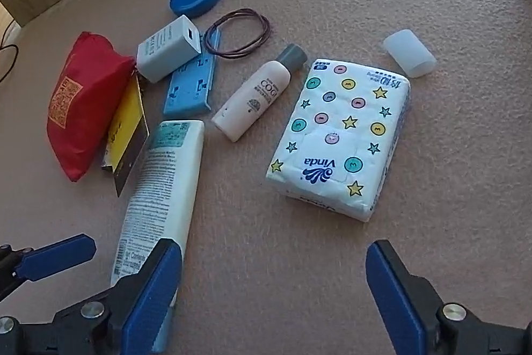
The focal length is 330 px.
> From the camera's view, which way should the small pink bottle at pixel (269, 81) not be slid if it is meant to get closer to the white cap at pixel (403, 45) sideways: left or right?
left
> Sweeping across the image from its right edge, which of the white cap at pixel (403, 45) or the small pink bottle at pixel (269, 81) would the gripper draw level with first?
the white cap
